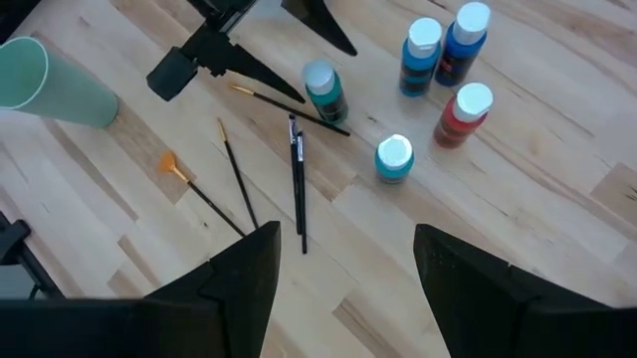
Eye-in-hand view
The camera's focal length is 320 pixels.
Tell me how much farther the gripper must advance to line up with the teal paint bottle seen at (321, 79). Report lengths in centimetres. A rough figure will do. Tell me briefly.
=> 19 cm.
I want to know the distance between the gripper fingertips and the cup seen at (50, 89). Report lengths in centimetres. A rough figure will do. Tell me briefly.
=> About 40 cm straight-line.
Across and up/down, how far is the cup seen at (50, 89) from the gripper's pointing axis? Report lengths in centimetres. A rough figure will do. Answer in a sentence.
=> It's 30 cm left and 3 cm up.
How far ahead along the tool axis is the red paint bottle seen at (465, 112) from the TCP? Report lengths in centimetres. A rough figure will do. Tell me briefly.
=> About 16 cm along the axis.
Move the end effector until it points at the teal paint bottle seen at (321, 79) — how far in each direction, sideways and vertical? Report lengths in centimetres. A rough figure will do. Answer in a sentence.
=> You'd go 1 cm left and 4 cm up.
